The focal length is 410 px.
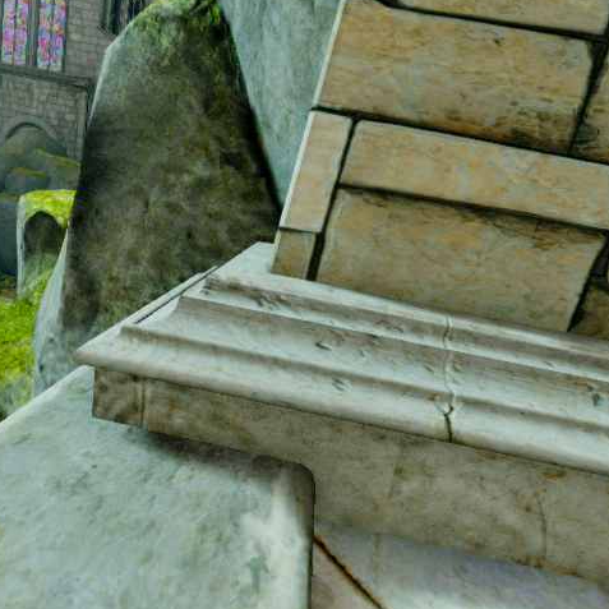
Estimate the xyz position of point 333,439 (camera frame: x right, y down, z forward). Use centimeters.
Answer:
(6, 30, 97)

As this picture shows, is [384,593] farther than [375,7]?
No

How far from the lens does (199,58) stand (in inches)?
72.8

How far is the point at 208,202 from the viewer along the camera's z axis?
5.81 ft

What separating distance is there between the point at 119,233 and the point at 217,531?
1.39 metres

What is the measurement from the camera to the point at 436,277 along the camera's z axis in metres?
1.18

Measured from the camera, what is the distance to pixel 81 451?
876mm

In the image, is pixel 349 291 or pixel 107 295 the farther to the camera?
pixel 107 295

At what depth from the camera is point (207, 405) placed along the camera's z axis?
961 millimetres

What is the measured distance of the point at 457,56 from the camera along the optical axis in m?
1.07

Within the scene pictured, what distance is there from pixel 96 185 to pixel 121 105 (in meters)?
0.40

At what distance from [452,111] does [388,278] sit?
492 mm

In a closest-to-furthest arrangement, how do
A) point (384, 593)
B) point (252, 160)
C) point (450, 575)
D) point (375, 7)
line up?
point (384, 593) → point (450, 575) → point (375, 7) → point (252, 160)

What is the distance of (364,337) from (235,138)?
126cm

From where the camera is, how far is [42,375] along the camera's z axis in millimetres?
1846

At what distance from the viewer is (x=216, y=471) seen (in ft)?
2.97

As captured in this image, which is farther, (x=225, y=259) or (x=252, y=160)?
(x=252, y=160)

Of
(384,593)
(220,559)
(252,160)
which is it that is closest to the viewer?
(220,559)

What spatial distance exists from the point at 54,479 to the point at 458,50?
138 centimetres

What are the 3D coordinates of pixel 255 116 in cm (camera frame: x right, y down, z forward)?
(-23, -90, 186)

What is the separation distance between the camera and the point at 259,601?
0.66 metres

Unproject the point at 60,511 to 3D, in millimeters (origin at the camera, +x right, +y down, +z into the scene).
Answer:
(-426, 355, 731)

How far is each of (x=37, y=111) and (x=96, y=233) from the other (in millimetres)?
27538
